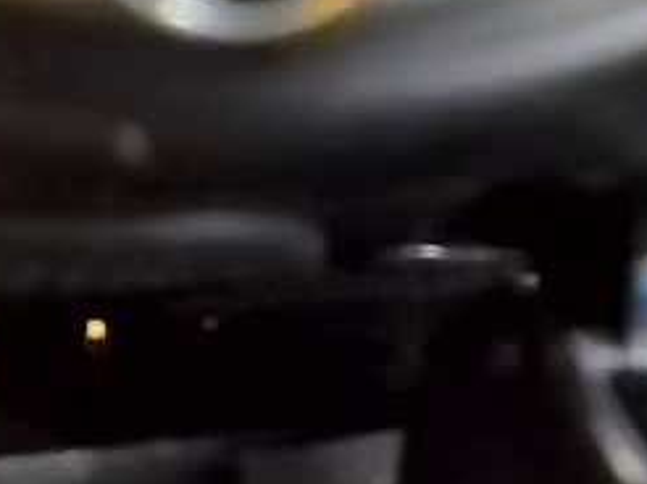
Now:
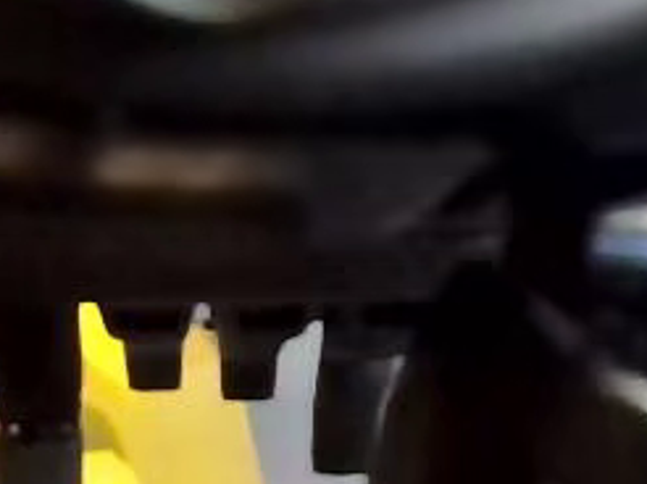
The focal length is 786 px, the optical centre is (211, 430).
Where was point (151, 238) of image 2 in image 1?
on the gripper
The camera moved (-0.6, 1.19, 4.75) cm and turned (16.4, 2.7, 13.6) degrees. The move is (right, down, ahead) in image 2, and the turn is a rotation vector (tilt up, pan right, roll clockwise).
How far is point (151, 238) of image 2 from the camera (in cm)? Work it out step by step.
Same point in image 1: it moves with the camera, so can't triangulate
Estimated depth ~ 5.9 cm
